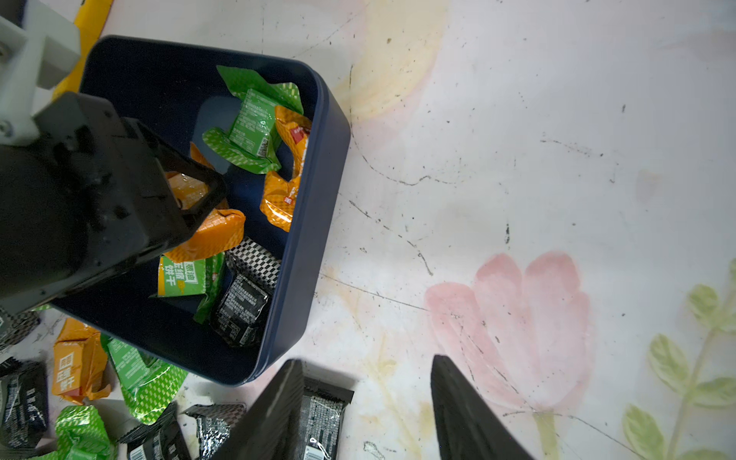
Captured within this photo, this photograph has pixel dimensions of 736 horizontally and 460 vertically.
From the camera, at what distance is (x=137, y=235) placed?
111mm

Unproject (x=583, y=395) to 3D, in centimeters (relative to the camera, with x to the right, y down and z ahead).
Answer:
(14.3, 10.3, 16.7)

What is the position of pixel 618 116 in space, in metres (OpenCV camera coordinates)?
(0.169, -0.067, 0.170)

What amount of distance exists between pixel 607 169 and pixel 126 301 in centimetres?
37.2

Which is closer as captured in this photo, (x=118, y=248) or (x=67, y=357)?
(x=118, y=248)

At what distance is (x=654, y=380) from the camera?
6.31 inches

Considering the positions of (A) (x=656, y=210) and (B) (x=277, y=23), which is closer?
(A) (x=656, y=210)

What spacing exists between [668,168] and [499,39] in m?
0.135

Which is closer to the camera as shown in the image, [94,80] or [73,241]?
[73,241]

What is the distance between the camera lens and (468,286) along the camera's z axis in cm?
18.3

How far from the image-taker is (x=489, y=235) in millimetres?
182

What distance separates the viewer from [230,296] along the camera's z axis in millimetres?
195

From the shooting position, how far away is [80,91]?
182 mm

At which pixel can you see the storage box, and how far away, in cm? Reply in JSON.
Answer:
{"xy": [303, 239], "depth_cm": 16.2}

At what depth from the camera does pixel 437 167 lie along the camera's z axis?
0.627 ft

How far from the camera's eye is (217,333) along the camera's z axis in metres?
0.203

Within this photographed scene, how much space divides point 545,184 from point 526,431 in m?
0.156

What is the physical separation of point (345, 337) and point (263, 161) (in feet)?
0.469
